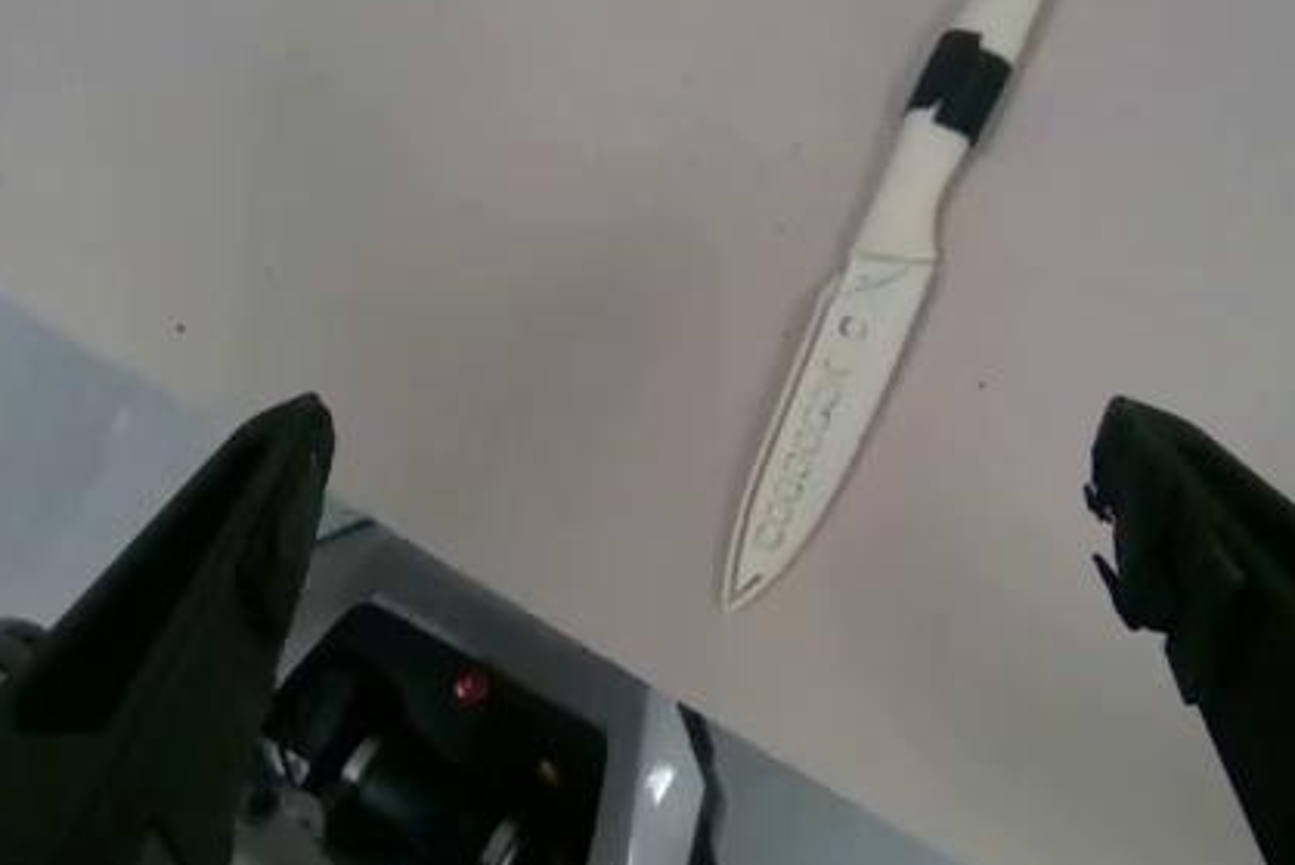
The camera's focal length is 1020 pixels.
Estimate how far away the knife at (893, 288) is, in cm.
26.8
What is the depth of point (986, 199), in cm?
27.1
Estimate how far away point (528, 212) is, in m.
0.29
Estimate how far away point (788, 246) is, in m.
0.28
